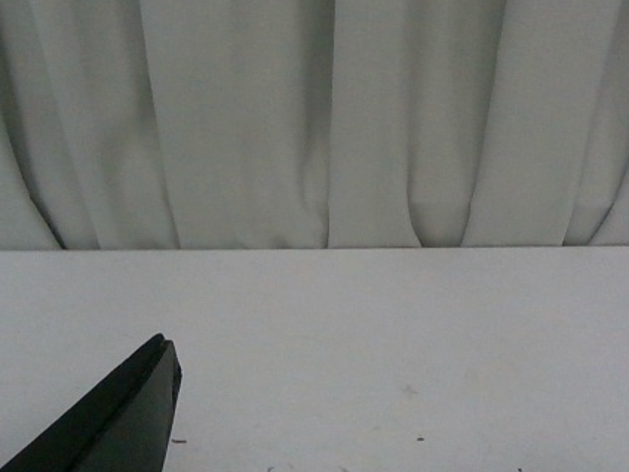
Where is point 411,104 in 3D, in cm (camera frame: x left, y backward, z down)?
(-8.0, -47.6, -10.8)

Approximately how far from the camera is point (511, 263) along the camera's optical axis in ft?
1.850

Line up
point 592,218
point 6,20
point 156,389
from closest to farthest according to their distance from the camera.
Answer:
point 156,389 → point 6,20 → point 592,218

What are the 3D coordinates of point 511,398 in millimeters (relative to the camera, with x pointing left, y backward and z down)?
(-143, -429, 118)

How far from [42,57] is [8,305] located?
0.720 ft

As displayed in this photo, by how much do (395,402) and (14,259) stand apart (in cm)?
40.1

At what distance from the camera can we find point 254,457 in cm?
39.6

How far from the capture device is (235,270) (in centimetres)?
56.9

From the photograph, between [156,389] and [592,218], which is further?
[592,218]

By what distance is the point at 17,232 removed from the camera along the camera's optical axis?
58.3 centimetres

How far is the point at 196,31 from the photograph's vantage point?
43.3cm

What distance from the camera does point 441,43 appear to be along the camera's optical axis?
454 millimetres

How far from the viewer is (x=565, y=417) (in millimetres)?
412

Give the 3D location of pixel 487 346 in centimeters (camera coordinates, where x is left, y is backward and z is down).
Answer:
(-13.9, -47.3, 8.9)

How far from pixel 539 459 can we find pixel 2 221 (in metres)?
0.508

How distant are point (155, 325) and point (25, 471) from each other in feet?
1.473

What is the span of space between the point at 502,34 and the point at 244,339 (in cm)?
31.3

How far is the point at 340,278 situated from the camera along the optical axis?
55.3 centimetres

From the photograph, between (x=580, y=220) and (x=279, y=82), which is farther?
(x=580, y=220)

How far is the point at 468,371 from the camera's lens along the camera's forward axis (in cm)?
45.1

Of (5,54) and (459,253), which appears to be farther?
(459,253)

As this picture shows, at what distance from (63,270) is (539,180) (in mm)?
450

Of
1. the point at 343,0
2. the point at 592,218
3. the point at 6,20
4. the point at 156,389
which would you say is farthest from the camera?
the point at 592,218
